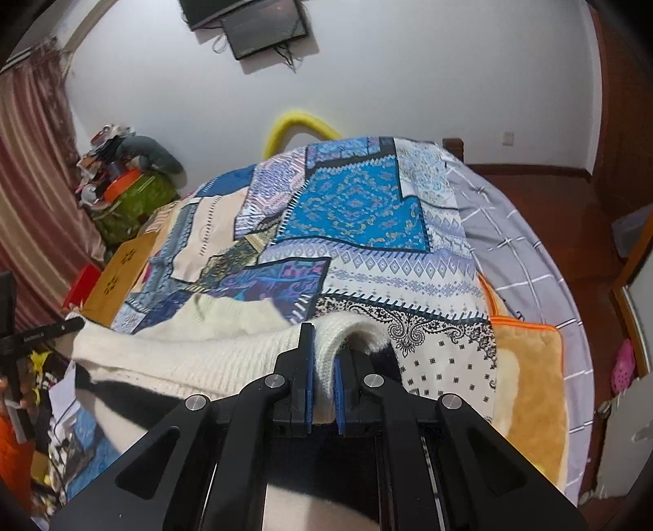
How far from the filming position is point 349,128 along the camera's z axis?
122.0 cm

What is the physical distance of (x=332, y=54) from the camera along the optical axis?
0.907m

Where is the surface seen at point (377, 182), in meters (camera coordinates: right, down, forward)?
(0.119, -0.180, 0.481)

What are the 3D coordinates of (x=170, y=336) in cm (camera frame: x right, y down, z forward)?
(-19.9, 8.7, 28.9)

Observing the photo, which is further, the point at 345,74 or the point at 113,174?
the point at 113,174

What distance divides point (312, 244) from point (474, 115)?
1380 millimetres

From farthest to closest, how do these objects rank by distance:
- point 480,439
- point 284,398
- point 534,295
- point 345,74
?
point 345,74
point 534,295
point 284,398
point 480,439

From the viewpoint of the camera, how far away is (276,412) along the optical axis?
2.68 inches

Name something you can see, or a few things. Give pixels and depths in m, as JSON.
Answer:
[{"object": "yellow tube", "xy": [294, 118], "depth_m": 1.180}]

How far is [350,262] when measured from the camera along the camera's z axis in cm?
34.7

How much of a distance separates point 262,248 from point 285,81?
113.8 centimetres

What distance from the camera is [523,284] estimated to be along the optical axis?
289 mm

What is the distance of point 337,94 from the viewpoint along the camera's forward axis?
1080mm

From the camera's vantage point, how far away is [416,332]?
26.7 cm

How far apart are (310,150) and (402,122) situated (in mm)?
876

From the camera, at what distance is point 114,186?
107.1 centimetres

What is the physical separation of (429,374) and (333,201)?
367mm

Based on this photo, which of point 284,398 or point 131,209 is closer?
point 284,398
